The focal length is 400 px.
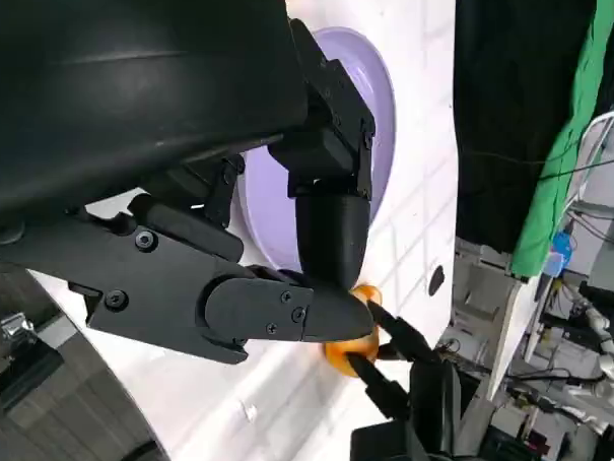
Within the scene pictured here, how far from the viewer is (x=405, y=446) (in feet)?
0.937

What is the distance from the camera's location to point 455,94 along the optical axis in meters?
0.811

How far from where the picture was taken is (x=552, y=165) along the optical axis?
783mm

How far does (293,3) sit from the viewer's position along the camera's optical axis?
27.0 centimetres

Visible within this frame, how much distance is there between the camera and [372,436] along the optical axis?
30.1cm

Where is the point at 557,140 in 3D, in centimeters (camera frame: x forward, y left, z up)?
(74.7, -47.8, 17.2)

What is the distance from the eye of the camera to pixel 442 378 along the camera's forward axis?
13.50 inches

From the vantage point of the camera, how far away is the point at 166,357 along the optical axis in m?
0.274

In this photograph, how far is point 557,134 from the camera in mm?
743

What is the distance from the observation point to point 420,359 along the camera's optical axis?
1.196 feet
